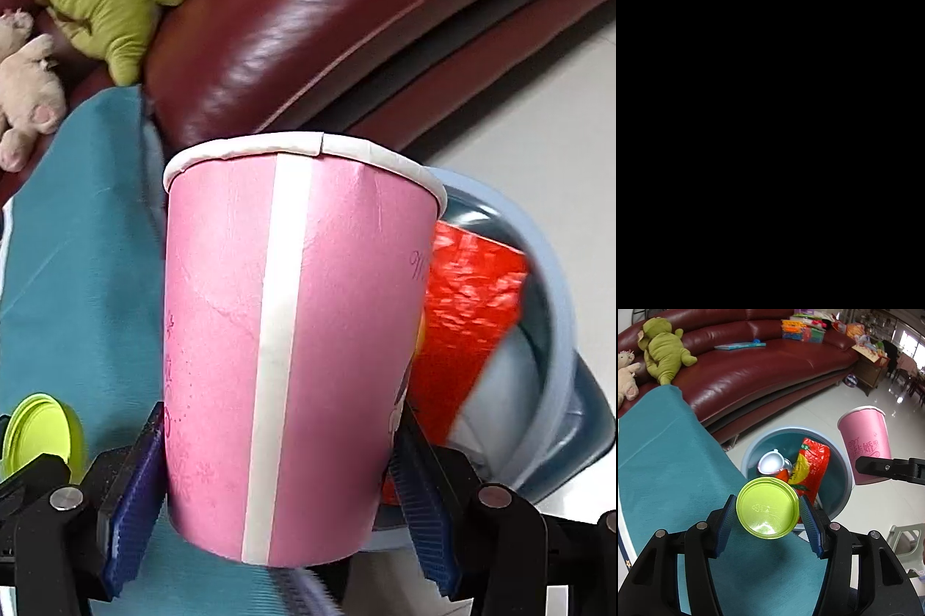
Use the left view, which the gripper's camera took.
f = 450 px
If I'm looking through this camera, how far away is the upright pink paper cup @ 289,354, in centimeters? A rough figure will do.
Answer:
8 cm
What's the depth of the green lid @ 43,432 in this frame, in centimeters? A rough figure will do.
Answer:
18 cm
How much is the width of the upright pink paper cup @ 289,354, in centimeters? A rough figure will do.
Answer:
5 cm
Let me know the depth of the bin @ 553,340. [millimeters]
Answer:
188 mm
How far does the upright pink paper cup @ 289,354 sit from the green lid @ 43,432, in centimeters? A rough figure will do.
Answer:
16 cm
